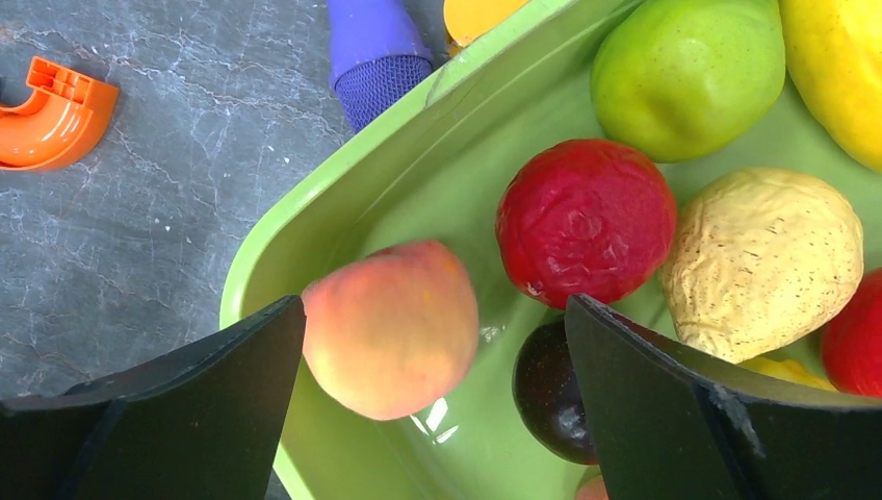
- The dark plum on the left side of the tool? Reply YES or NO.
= NO
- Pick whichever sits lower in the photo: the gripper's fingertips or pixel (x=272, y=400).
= pixel (x=272, y=400)
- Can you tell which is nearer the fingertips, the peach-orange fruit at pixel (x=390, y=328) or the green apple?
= peach-orange fruit
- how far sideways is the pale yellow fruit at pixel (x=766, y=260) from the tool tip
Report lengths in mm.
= right by 126
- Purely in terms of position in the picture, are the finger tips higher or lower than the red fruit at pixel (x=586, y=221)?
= lower
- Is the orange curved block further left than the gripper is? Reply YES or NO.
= YES
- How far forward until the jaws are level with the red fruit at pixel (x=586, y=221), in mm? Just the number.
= 33
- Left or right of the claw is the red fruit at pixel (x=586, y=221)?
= right
